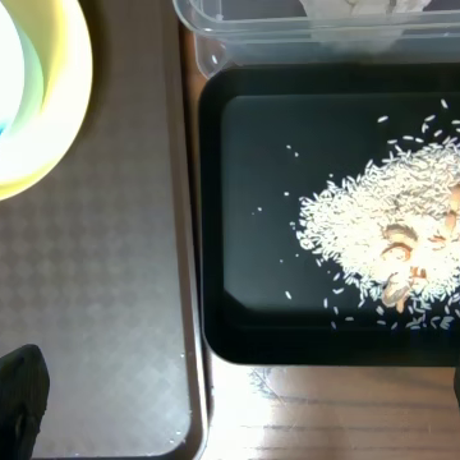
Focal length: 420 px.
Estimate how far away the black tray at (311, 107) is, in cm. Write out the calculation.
Real size ≈ 20.0 cm
Opposite edges: (427, 65), (427, 364)
Apparent size = 364 − 65 = 299 px
Depth = focal length × real size / apparent size = 420 × 20.0 / 299 = 28.1 cm
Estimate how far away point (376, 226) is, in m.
0.288
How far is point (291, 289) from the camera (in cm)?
30.3
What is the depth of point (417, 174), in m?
0.282
